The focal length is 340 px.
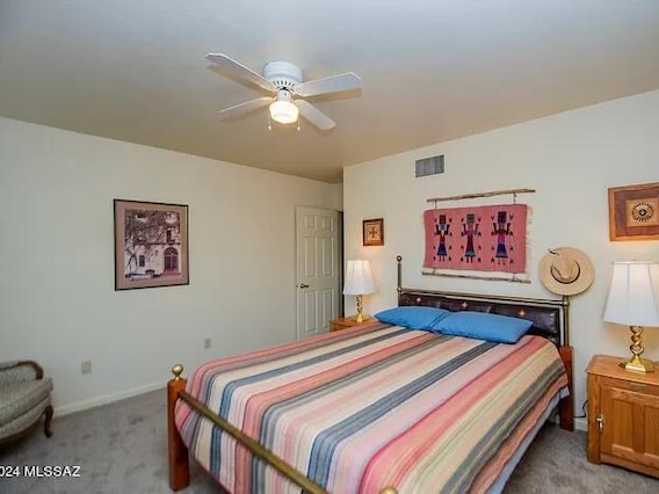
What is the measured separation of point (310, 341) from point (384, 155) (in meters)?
2.36

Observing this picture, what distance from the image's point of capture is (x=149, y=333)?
144 inches

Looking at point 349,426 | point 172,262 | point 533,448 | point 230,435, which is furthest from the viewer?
point 172,262

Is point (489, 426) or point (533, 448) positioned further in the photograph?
point (533, 448)

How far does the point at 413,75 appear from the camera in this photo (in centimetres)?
215

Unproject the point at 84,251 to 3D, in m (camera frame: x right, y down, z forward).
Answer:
(-2.26, 0.04, 3.29)

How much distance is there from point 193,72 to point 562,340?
131 inches

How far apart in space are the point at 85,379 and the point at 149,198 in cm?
180

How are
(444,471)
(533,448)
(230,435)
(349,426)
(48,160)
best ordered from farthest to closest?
1. (48,160)
2. (533,448)
3. (230,435)
4. (349,426)
5. (444,471)

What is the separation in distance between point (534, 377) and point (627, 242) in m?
1.31

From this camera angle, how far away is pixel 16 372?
9.00 ft

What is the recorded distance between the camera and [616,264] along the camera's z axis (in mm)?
2182

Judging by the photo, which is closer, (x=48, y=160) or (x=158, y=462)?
(x=158, y=462)

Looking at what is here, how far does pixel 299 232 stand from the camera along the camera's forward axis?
497 cm

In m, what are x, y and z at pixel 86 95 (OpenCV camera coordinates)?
(-1.69, -1.06, 2.49)

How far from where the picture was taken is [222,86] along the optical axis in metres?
2.32

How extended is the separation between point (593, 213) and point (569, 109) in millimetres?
857

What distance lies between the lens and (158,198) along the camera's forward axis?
12.2ft

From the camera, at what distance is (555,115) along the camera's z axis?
277cm

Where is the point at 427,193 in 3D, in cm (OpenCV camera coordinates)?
(106, -58, 365)

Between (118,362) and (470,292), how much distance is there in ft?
11.5

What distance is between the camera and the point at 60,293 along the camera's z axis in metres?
3.17

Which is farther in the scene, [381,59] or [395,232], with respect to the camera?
[395,232]
